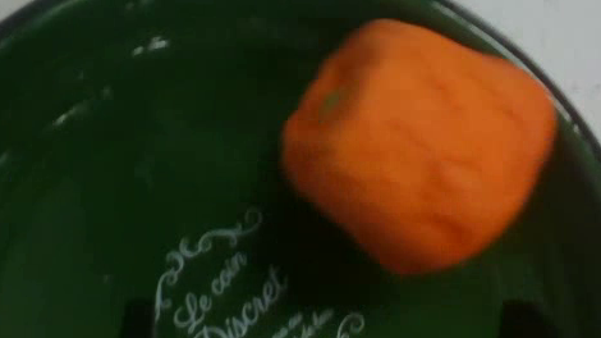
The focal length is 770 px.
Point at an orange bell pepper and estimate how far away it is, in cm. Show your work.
Position in the image: (420, 144)
Opposite edges: (316, 79), (520, 211)
Apparent span = sqrt((520 - 316)^2 + (211 - 79)^2) = 243 px
True span: about 5.9 cm
Distance from the camera = focal length * true span / apparent span = 770 * 5.9 / 243 = 18.7 cm
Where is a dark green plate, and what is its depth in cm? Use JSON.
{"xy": [5, 259], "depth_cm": 23.3}
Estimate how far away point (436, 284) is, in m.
0.230
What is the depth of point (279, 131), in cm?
24.0
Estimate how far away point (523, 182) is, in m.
0.184
